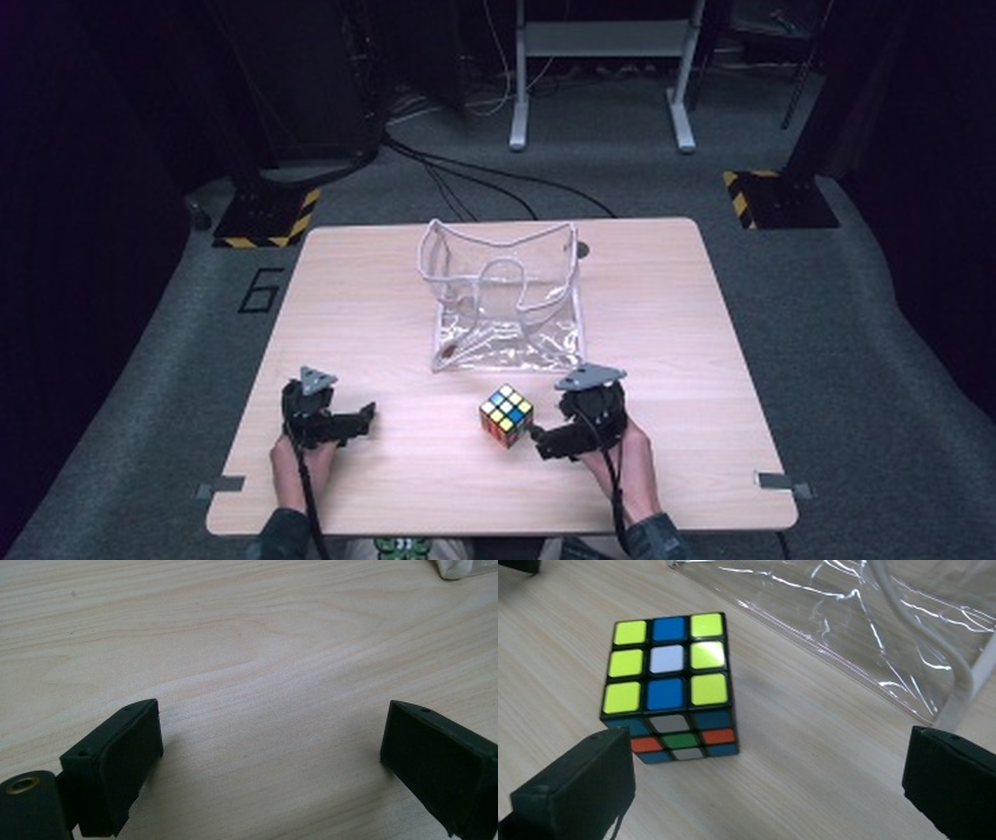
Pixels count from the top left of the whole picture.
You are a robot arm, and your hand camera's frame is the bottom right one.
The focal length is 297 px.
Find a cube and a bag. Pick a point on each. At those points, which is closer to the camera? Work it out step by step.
Cube: at (668, 681), depth ≈ 12.8 cm
Bag: at (875, 628), depth ≈ 21.1 cm
Compare the depths: 12.8 < 21.1
Answer: cube
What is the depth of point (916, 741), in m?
0.083
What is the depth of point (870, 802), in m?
0.155
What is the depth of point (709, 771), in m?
0.166
